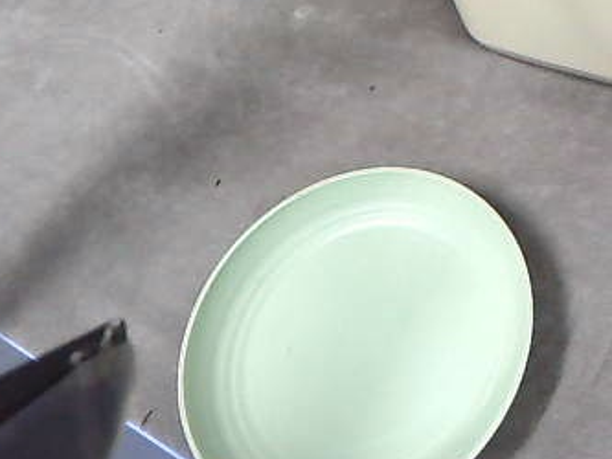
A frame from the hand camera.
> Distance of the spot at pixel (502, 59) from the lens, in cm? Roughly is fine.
51 centimetres
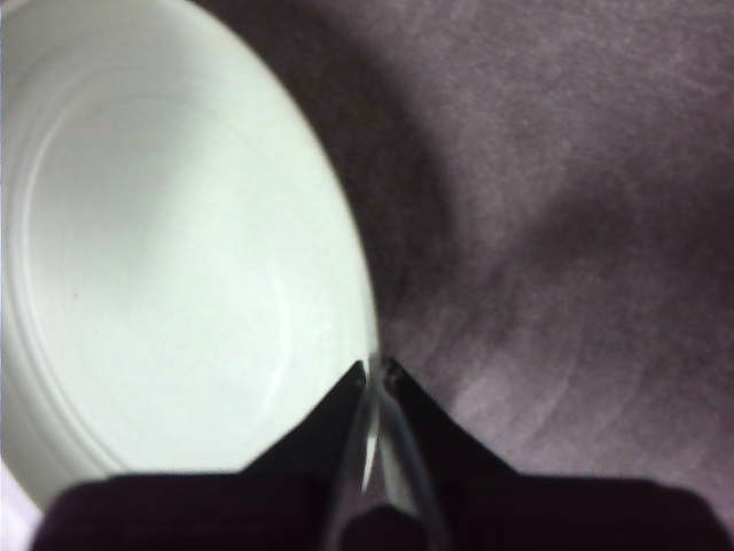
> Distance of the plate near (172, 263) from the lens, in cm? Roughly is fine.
17 centimetres
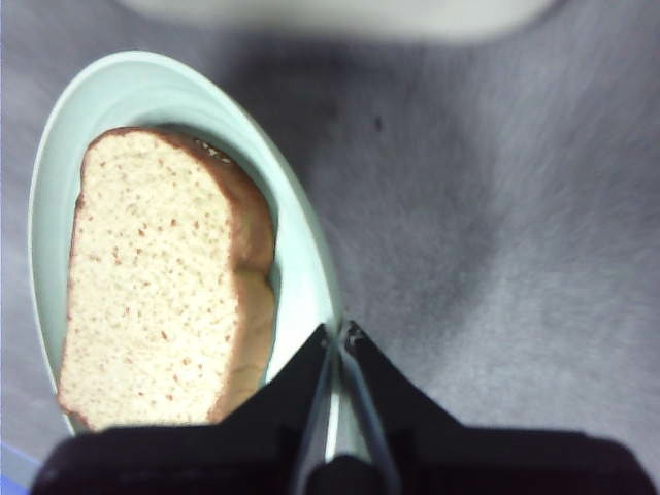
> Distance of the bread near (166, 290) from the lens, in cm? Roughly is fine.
17 centimetres
